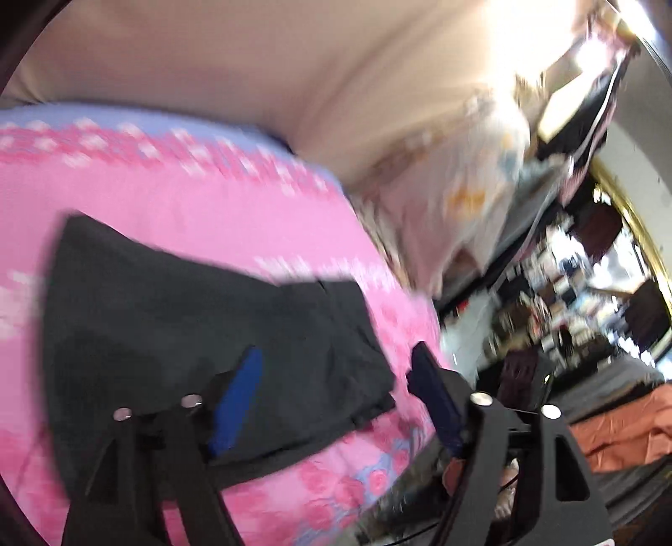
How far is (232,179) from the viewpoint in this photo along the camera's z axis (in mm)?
363

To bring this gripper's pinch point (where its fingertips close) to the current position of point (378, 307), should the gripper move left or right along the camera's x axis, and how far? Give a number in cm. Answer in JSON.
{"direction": "right", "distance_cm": 6.6}

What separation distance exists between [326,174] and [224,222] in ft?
1.277

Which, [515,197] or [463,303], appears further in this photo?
[463,303]

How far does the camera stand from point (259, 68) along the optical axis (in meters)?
0.324

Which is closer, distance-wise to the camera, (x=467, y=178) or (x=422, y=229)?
(x=467, y=178)

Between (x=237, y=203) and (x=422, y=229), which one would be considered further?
(x=422, y=229)

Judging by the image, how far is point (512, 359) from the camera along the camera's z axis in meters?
0.244

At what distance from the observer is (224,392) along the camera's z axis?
2.65 inches

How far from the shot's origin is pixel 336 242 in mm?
465

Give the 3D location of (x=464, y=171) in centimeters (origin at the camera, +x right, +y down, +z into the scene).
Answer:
(30.2, -26.3, 53.2)

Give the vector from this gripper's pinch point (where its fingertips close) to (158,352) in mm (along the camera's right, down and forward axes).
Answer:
(-125, 14, 14)

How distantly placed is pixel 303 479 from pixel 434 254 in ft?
1.923

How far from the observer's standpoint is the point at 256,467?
154 millimetres

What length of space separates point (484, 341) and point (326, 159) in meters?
3.701

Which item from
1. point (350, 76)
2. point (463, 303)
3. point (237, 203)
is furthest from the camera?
point (463, 303)

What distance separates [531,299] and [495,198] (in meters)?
4.278

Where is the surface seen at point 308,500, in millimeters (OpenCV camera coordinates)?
(-26, 186, 162)

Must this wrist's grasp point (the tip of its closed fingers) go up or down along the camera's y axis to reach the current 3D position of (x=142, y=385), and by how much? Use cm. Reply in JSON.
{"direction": "down", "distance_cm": 3.2}

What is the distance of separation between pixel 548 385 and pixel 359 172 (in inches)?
26.40

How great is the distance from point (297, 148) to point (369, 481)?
0.639 metres

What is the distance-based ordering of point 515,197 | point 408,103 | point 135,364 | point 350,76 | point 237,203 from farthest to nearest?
1. point 515,197
2. point 408,103
3. point 350,76
4. point 237,203
5. point 135,364

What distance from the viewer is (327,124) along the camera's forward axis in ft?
1.650

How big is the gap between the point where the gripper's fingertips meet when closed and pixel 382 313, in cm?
30.3

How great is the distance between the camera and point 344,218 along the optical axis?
54.7 centimetres

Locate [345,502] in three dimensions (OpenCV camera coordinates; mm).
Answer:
(7, 207, 178)

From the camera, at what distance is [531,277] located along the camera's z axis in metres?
3.959
